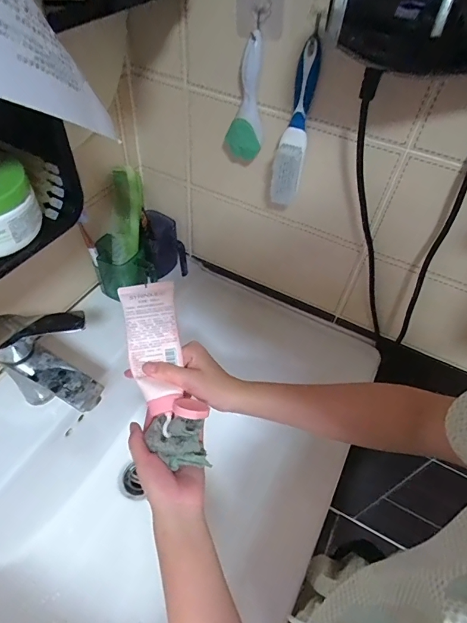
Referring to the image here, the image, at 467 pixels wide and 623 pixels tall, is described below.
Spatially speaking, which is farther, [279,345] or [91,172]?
[279,345]

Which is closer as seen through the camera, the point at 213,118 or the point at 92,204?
the point at 213,118

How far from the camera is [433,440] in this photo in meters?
0.39

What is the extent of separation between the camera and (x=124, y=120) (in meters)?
0.60

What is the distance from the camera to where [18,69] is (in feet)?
0.67

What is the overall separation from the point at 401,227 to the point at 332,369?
0.917 ft

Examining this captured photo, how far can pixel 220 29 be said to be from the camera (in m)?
0.45

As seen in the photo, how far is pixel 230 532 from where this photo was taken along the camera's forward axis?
556mm

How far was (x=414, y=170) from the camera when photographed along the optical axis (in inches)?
17.94

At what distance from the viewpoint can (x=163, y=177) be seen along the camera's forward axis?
65.4cm

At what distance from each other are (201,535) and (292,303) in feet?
1.45

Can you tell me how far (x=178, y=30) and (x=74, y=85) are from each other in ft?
1.07

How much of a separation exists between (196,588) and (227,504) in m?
0.25

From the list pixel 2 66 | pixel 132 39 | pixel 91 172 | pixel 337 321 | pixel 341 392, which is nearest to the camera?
pixel 2 66

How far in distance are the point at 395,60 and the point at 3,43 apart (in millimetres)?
293

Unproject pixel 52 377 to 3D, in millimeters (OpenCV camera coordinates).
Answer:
(-218, 79, 458)

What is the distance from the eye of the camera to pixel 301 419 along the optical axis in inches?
17.06

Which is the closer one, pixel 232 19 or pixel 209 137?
pixel 232 19

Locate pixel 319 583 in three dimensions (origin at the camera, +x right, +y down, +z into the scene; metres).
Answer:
(0.100, 0.314, 0.440)

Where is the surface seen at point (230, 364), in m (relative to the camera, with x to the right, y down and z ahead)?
(-0.005, 0.098, 0.704)

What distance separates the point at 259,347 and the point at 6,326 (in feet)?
1.34

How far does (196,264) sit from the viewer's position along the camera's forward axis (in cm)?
76.0

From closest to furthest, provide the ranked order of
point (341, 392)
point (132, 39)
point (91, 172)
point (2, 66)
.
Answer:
point (2, 66), point (341, 392), point (132, 39), point (91, 172)
